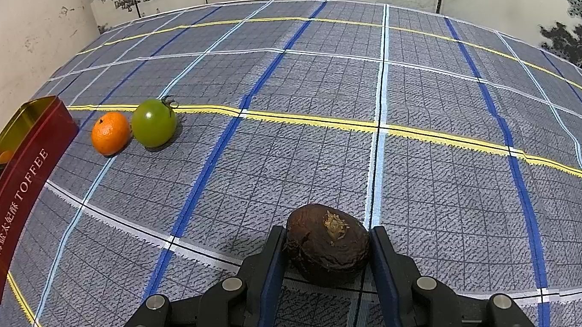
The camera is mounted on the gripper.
narrower than 20 millimeters, the brown fruit? No.
